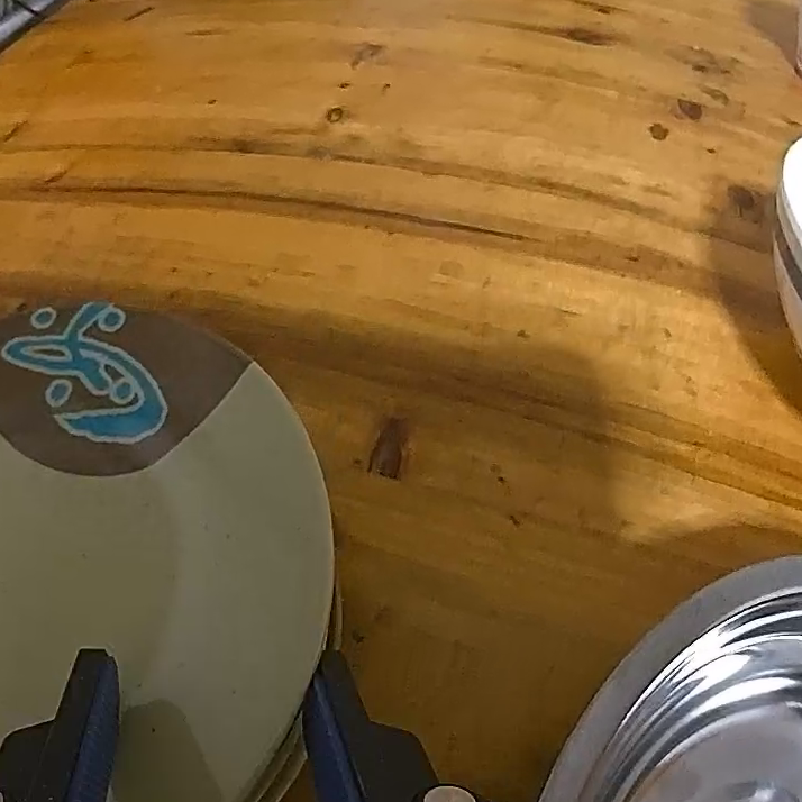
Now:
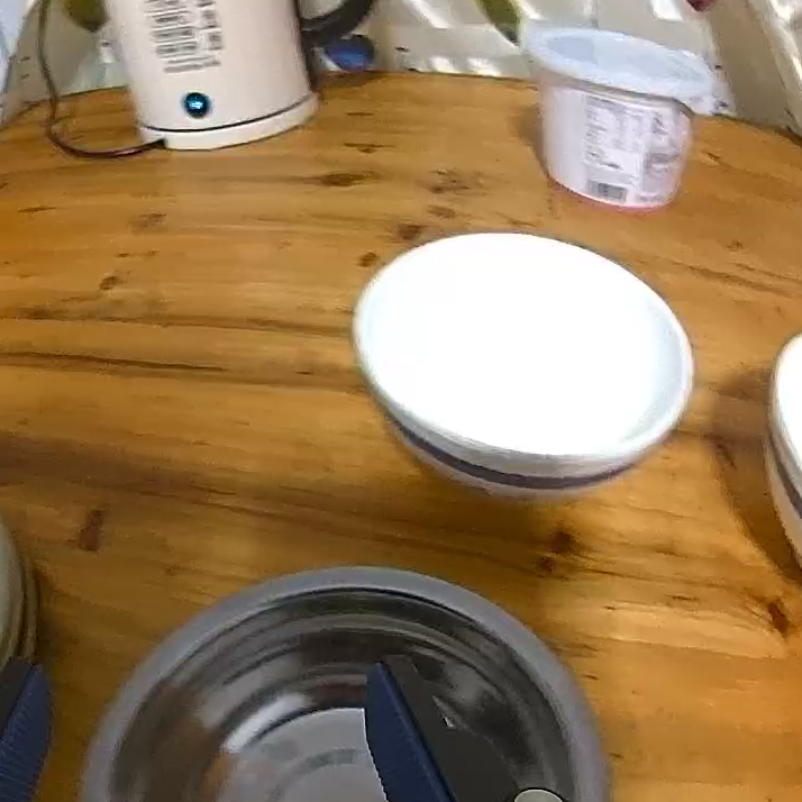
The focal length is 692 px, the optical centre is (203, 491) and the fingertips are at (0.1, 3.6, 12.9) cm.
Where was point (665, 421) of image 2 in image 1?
out of view
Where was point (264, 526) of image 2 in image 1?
[630, 463]
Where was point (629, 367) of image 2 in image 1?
out of view
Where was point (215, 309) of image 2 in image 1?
[489, 161]
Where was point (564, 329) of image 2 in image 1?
out of view
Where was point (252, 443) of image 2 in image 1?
[591, 343]
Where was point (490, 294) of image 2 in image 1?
out of view
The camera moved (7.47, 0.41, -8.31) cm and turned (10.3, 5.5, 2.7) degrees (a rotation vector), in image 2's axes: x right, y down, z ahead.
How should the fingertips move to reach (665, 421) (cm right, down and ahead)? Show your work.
Same point in image 1: out of view, so can't triangulate
Depth: about 16.5 cm
Right of the camera: about 13.2 cm
Down from the camera: about -2.0 cm
Offset = (right, down, depth) - fingertips = (13.2, -2.0, 16.5) - (0.1, 3.6, 12.9) = (13.1, -5.6, 3.6) cm
Would the fingertips close on that exact spot? no
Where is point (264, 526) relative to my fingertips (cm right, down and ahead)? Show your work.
Same point in image 1: (630, 463)
Lens distortion: too large to triangulate
Depth: about 25.0 cm
Right of the camera = (x - centre x) * depth / focal length = (264 - 203) * 25.0 / 692 = 2.2 cm
Down from the camera = (y - centre y) * depth / focal length = (526 - 491) * 25.0 / 692 = 1.3 cm
Offset = (right, down, depth) - fingertips = (2.2, 1.3, 25.0) - (0.1, 3.6, 12.9) = (2.1, -2.3, 12.1) cm
Would the fingertips close on that exact spot? no
